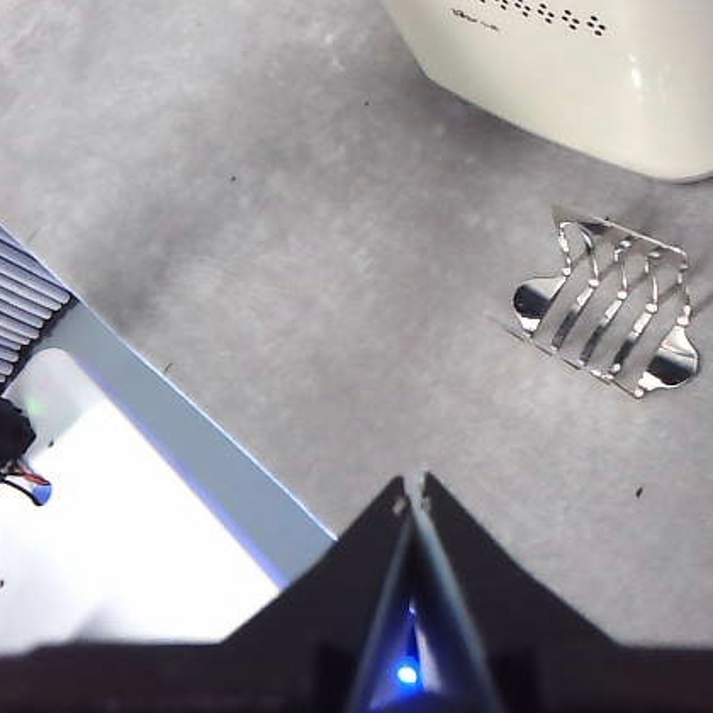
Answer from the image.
Q: The gripper should point straight at the toaster. How far must it move in each in-plane direction?
A: Right by 102 millimetres / up by 69 millimetres.
Q: What's the approach distance from the fingertips to the toaster?
A: Around 256 millimetres.
